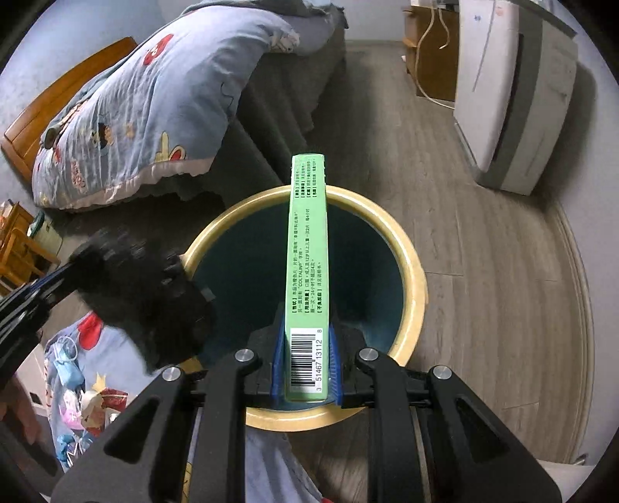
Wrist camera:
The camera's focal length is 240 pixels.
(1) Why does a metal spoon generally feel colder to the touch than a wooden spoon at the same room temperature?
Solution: Metal conducts heat away from the skin more quickly than wood does.
(2) How far does the camera sit from the flat green box seen at 307,252, in millimetres? Return JSON.
Solution: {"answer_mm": 109}
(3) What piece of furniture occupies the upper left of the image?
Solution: A bed
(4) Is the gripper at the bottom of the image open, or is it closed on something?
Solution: Closed on an object
(5) What depth would a depth sensor at the camera report for the spot at 227,264, in millimetres? Return JSON.
Solution: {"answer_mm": 301}
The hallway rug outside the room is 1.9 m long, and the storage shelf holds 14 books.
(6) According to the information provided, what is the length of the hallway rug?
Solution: 1.9 m
(7) How far apart are the flat green box seen at 307,252 and the spot at 260,447 in real space, point to point, in millimetres? Return JSON.
Solution: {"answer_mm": 232}
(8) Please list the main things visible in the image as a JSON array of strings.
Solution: ["green box", "round container with a yellow rim", "bed", "patterned bedding", "wood floor", "tall white and grey object", "white cable", "black gripper"]
